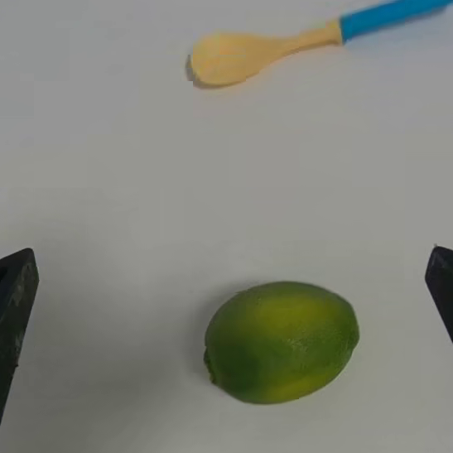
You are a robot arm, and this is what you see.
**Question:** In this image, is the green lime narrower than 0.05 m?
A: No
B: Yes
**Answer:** A

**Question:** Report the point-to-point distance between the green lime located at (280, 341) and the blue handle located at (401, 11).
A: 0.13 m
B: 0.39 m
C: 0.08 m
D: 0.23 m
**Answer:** D

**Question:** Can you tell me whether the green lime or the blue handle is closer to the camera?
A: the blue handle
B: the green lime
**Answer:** B

